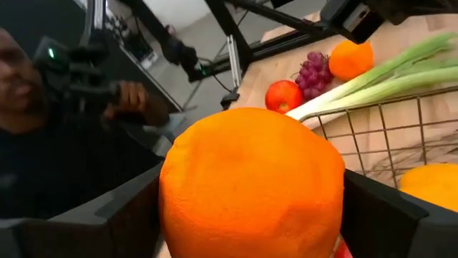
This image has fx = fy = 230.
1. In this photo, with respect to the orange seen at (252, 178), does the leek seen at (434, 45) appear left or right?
right
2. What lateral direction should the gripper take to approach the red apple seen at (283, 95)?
right
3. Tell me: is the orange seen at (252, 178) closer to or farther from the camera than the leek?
closer
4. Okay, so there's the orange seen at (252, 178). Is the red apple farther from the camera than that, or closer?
farther
